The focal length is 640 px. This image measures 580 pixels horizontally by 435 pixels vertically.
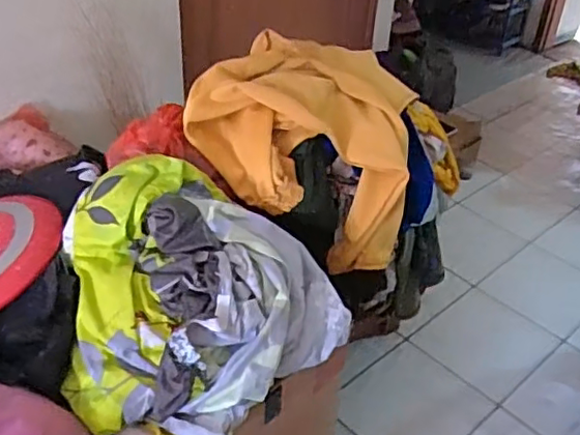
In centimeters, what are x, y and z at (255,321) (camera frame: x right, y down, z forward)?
(-5.0, 15.1, 93.2)

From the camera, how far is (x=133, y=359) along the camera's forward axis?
907 millimetres

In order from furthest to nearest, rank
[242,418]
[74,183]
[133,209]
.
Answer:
[74,183] > [133,209] > [242,418]

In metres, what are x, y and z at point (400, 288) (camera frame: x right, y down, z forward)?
(0.266, 0.171, 1.537)

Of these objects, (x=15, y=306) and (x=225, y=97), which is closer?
(x=15, y=306)

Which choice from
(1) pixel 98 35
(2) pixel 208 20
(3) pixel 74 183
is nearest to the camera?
(3) pixel 74 183

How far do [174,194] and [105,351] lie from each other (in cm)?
26.3

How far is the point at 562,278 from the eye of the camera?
6.755 ft

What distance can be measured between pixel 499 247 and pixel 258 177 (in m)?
1.332

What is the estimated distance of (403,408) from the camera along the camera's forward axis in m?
1.561

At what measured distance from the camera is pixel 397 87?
1.274 m

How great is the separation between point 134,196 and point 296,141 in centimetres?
31.0

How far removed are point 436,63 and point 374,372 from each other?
147.2 cm

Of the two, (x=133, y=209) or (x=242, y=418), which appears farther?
(x=133, y=209)

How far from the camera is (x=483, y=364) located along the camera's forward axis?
5.582 feet

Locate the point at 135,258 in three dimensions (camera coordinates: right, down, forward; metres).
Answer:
(-0.241, 0.064, 1.010)

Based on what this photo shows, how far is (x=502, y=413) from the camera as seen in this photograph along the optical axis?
158.1 cm

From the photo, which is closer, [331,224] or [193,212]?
[193,212]

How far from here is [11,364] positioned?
2.944ft

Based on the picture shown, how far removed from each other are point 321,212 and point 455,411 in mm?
686

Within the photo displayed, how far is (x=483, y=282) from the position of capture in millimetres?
2000

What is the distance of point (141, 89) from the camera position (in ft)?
4.891

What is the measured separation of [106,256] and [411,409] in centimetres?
90.5
